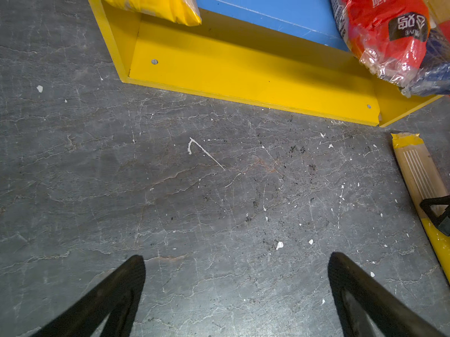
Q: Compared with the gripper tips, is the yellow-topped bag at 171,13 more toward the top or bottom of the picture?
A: top
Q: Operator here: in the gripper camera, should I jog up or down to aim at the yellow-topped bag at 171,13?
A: up
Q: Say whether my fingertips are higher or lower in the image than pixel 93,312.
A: higher
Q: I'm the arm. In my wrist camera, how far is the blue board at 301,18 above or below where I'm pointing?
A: 0.13 metres up
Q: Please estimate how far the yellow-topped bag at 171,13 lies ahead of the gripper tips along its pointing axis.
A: 0.12 metres
